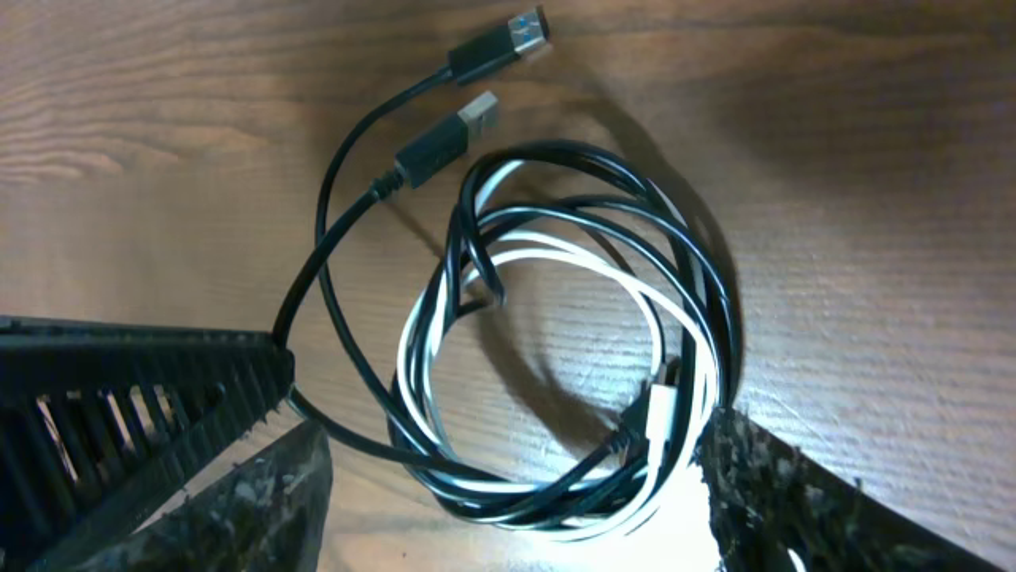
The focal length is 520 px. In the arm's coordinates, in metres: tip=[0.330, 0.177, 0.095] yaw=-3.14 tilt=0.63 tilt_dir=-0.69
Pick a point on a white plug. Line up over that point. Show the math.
White plug: at (659, 417)
Spot straight below the gripper: (645, 371)
Offset right in the picture ≈ 0.010 m
Offset up in the picture ≈ -0.009 m
Picture right, in the arm's axes = (cos(yaw), sin(yaw)) = (cos(-3.14), sin(-3.14)) = (-1.000, -0.002)
Picture up, in the arm's axes = (-sin(yaw), cos(yaw)) = (0.002, -1.000)
Move = offset right · picture right + offset up · picture up = 0.010 · (-1.000, -0.002) + (-0.009) · (0.002, -1.000) = (-0.010, 0.009) m
Target = tip + move = (0.330, 0.177) + (-0.010, 0.009) = (0.320, 0.186) m
Distance to move = √((-0.010)² + 0.009²) = 0.013 m
Lined up to begin with (within 0.02 m)? 0.013 < 0.02, so yes
